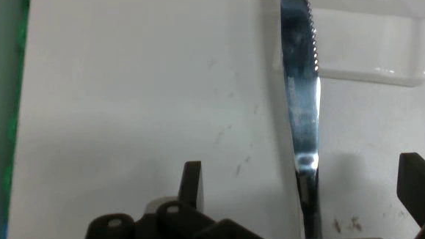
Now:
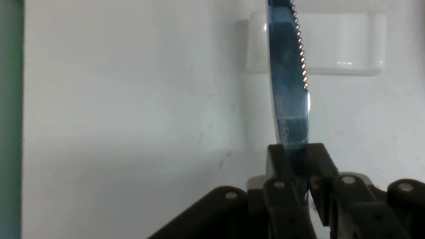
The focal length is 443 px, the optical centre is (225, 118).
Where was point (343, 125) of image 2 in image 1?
[376, 138]
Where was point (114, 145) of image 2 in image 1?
[121, 140]
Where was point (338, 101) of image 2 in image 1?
[372, 111]
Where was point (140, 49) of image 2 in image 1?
[158, 37]
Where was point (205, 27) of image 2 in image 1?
[232, 19]
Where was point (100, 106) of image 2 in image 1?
[108, 96]
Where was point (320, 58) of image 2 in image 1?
[358, 62]
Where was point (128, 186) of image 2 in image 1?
[132, 187]
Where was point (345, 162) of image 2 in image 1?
[375, 178]
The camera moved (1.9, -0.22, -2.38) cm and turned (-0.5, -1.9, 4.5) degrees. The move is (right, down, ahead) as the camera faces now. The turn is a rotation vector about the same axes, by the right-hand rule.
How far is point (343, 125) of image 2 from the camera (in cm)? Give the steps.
In image 1: (376, 138)
Lens distortion: small
With the camera's turn undone = (376, 138) rotated by (0.5, 1.9, -4.5) degrees = (394, 122)
Disparity in x = 394 − 343 = 51 px
Pixels from centre = 394 − 225 = 169 px
Depth = (focal length × move right − pixels from centre × move ahead) / disparity = (443 × 1.9 − 169 × (-2.38)) / 51 = (841.7 − (-402.22)) / 51 = 1243.92 / 51 = 24.4 cm
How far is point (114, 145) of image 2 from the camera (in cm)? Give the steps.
In image 1: (121, 140)
Lens distortion: small
With the camera's turn undone = (121, 140) rotated by (0.5, 1.9, -4.5) degrees = (138, 143)
Disparity in x = 138 − 114 = 24 px
Pixels from centre = 138 − 225 = -87 px
Depth = (focal length × move right − pixels from centre × move ahead) / disparity = (443 × 1.9 − (-87) × (-2.38)) / 24 = (841.7 − 207.06) / 24 = 634.64 / 24 = 26.4 cm
